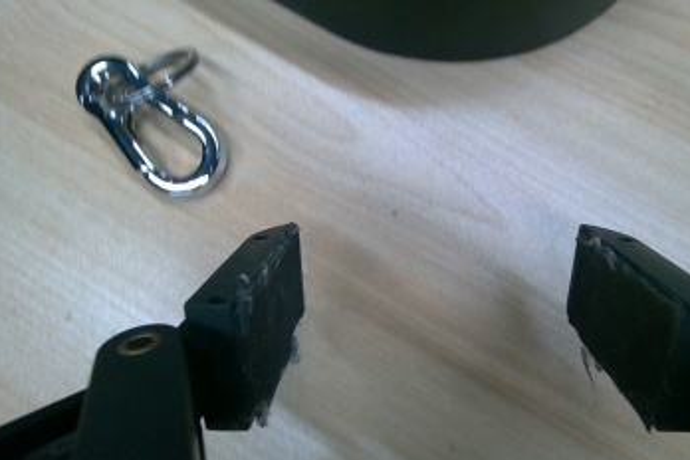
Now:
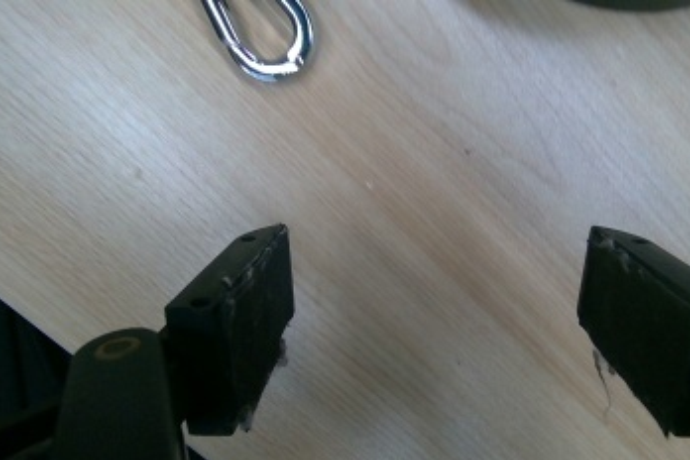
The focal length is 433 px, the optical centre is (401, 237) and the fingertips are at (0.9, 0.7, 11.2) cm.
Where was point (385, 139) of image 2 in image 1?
[310, 222]
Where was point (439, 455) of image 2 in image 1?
out of view
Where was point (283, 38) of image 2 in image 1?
[196, 157]
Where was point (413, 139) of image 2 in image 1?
[337, 215]
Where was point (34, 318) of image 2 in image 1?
out of view
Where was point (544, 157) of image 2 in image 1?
[473, 198]
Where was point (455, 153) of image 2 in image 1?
[382, 217]
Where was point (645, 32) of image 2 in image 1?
[529, 69]
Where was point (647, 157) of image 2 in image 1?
[577, 172]
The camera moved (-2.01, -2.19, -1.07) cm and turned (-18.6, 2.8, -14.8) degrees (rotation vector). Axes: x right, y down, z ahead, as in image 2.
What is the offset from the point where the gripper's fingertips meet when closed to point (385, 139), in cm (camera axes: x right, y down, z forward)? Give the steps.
Same point in image 1: (310, 222)
Lens distortion: small
Without the rotation = (310, 222) rotated by (18.6, -2.8, 14.8) degrees = (307, 46)
Shift in y = 46 - 139 = -93 px
Pixels from centre = 46 - 237 = -191 px
Depth = (focal length · move down - pixels from centre · move ahead) / shift = (433 · (-2.19) - (-191) · (-1.07)) / (-93) = (-948.27 - 204.37) / (-93) = -1152.64 / (-93) = 12.4 cm
Right of the camera = (x - centre x) · depth / focal length = (385 - 401) · 12.4 / 433 = -0.5 cm
Down from the camera = (y - centre y) · depth / focal length = (139 - 237) · 12.4 / 433 = -2.8 cm
Offset = (right, down, depth) - fingertips = (-0.5, -2.8, 12.4) - (0.9, 0.7, 11.2) = (-1.4, -3.5, 1.2) cm
Would the fingertips close on that exact spot? no
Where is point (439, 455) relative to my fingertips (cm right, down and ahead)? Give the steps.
Same point in image 1: out of view, so can't triangulate
Estimated depth ≈ 13.9 cm
Right of the camera = (x - centre x) · depth / focal length = (439 - 401) · 13.9 / 433 = 1.2 cm
Down from the camera = (y - centre y) · depth / focal length = (455 - 237) · 13.9 / 433 = 7.0 cm
Offset = (right, down, depth) - fingertips = (1.2, 7.0, 13.9) - (0.9, 0.7, 11.2) = (0.3, 6.3, 2.7) cm
Would the fingertips close on that exact spot? no
